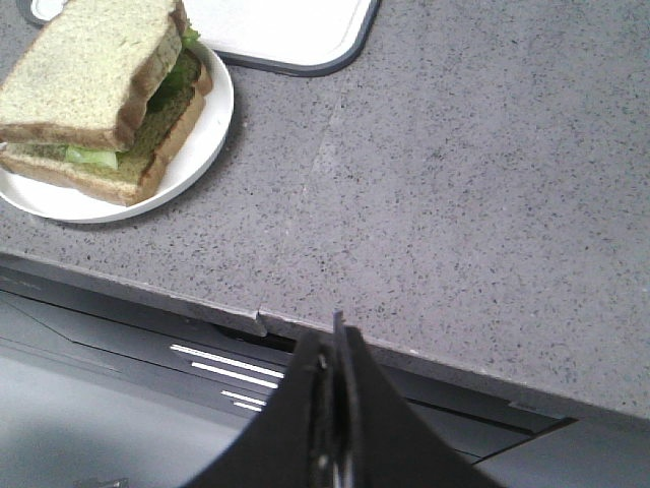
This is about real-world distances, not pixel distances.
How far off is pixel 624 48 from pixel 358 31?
0.687 feet

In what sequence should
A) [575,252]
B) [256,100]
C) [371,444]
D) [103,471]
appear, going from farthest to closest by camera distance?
[103,471] > [256,100] > [575,252] > [371,444]

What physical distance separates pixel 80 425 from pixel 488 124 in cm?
114.2

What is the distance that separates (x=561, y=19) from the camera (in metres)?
0.416

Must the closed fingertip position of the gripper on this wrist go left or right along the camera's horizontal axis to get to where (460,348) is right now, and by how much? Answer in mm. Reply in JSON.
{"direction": "right", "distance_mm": 76}

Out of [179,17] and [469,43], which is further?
[469,43]

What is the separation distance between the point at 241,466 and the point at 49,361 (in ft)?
4.407

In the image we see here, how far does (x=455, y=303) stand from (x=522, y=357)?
46mm

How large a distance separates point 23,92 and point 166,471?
97.7cm

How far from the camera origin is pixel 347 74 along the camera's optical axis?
1.311 ft

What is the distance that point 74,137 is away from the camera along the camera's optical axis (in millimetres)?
300

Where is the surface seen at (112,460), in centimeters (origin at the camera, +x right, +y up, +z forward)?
(-45.7, -49.6, 110.0)

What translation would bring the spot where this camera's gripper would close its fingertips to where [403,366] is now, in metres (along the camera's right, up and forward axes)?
(0.047, -0.049, 0.188)

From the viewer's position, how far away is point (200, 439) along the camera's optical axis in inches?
43.55

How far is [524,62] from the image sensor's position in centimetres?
39.4

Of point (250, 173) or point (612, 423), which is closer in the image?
point (612, 423)

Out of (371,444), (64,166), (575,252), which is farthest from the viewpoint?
(64,166)

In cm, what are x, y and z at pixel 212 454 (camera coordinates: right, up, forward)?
(-23.6, -48.1, 109.0)

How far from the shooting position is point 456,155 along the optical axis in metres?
0.355

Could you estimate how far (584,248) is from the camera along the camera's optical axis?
314 millimetres

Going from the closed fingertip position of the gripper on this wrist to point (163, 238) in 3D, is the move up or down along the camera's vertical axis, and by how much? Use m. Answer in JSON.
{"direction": "up", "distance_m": 0.028}

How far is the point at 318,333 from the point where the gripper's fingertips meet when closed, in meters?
0.189

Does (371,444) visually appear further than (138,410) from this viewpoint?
No

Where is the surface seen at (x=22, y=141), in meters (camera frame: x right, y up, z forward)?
(-0.191, 0.058, 0.322)

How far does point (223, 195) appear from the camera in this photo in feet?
1.145

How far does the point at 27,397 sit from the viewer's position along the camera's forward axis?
117.6 cm

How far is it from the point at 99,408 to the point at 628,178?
1169mm
